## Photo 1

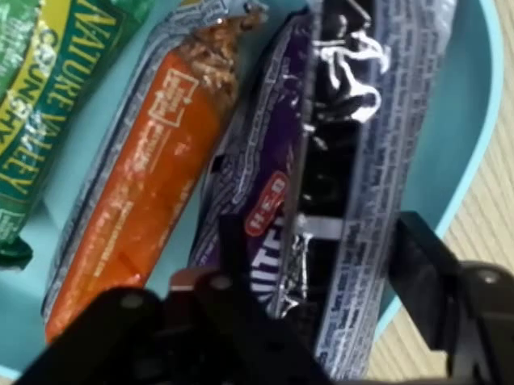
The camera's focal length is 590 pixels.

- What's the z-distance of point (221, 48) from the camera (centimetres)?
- Point (221, 48) sits about 15.0cm away.
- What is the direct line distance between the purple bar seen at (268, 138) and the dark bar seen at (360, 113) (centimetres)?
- That's roughly 4.5cm.
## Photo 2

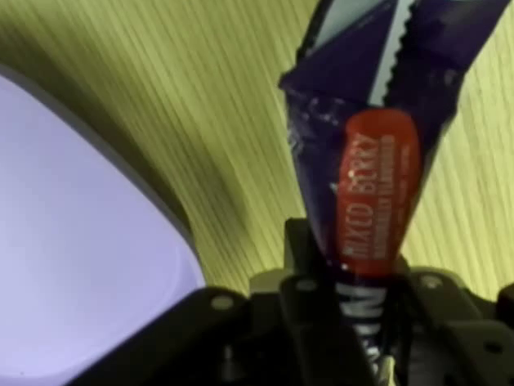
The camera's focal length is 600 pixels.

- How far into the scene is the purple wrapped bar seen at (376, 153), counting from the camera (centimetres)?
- Around 12.1cm.
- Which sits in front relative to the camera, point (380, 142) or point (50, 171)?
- Point (380, 142) is closer to the camera.
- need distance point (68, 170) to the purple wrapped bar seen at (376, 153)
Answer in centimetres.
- Looks like 16.4cm.
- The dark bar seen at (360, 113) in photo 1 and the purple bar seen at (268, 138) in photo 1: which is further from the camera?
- Probably the purple bar.
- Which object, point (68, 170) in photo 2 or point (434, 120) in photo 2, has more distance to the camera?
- That would be point (68, 170) in photo 2.
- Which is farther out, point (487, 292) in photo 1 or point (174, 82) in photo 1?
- The more distant is point (174, 82) in photo 1.
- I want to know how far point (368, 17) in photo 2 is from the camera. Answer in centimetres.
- Roughly 11.3cm.
